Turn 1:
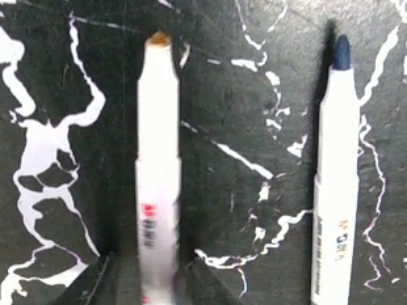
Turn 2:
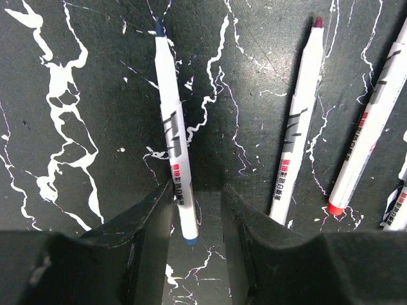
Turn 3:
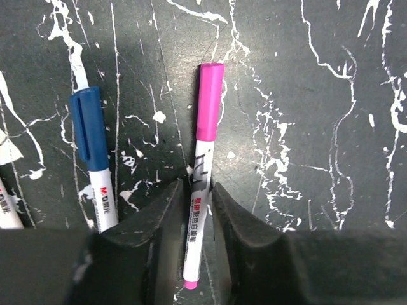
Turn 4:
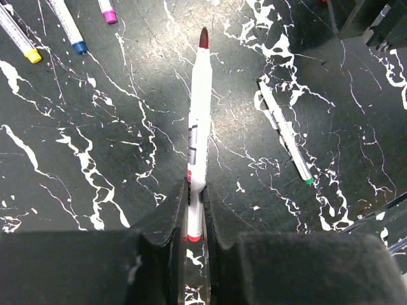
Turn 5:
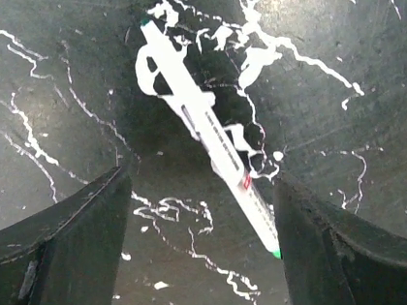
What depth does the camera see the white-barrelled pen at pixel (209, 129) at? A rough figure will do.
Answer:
~6 inches
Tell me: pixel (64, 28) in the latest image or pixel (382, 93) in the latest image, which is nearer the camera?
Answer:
Pixel (64, 28) in the latest image
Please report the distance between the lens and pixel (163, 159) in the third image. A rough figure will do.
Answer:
~6 inches
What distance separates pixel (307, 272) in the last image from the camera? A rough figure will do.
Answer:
~4 inches
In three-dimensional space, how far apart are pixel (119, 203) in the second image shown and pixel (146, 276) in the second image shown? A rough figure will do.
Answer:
~4 inches
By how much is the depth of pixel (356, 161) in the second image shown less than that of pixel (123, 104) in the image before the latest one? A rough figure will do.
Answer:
4 inches
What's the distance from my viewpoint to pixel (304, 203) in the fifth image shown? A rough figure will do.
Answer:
~4 inches
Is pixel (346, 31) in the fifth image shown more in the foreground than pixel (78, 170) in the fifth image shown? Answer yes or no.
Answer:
Yes
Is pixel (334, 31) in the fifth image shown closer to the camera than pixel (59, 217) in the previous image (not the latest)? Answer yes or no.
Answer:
Yes
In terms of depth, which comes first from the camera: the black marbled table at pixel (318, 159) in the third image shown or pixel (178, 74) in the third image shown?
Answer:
Pixel (178, 74) in the third image shown
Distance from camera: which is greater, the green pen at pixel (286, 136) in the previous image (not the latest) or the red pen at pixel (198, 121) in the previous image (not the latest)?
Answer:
The green pen
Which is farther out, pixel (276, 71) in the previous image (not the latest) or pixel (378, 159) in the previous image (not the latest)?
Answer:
Pixel (378, 159) in the previous image (not the latest)
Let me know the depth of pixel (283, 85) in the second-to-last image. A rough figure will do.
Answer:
~10 inches
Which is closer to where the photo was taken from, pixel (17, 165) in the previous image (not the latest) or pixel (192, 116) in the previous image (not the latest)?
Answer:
Pixel (192, 116) in the previous image (not the latest)
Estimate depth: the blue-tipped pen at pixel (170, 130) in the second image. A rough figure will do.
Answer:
~5 inches
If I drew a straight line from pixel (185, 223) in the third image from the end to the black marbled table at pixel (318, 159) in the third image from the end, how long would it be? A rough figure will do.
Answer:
~4 inches
